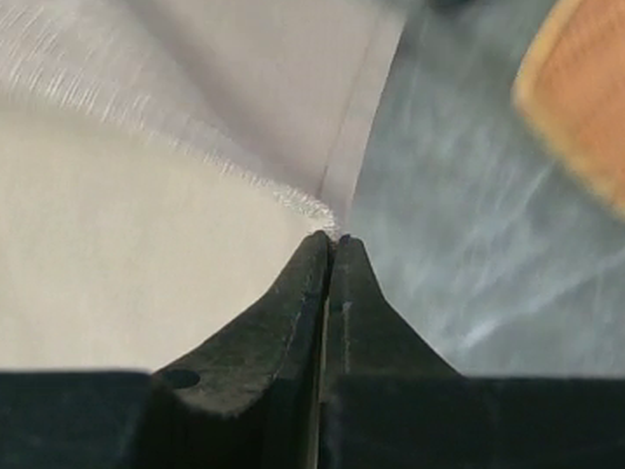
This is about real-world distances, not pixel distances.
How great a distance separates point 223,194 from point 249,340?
23.3 centimetres

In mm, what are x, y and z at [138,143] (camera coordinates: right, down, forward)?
(-79, -42, 316)

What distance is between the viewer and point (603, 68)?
0.30m

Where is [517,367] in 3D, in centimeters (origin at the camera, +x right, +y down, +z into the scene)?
(10.5, 6.7, 34.9)

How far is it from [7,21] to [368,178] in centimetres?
17.0

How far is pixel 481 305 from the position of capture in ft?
1.12

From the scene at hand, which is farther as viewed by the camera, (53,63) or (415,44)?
(415,44)

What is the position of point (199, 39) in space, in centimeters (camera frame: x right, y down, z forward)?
(-5.1, -8.8, 30.4)

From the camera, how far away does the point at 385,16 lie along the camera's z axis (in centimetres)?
30.9

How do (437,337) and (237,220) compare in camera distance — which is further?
(437,337)

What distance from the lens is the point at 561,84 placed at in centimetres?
29.1

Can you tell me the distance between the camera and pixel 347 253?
0.13m

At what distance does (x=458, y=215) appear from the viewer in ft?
1.09

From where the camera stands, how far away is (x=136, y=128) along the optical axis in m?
0.30

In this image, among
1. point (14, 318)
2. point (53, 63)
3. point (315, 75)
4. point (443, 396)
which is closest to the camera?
point (443, 396)

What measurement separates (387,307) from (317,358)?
17mm

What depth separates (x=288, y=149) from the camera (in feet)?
1.03

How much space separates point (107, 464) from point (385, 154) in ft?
0.97

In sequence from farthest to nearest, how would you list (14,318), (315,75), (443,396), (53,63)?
(14,318), (315,75), (53,63), (443,396)

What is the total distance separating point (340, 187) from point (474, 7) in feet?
0.35

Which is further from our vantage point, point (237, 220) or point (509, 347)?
point (509, 347)

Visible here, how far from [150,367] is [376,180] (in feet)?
0.46

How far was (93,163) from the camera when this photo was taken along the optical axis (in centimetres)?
31.8
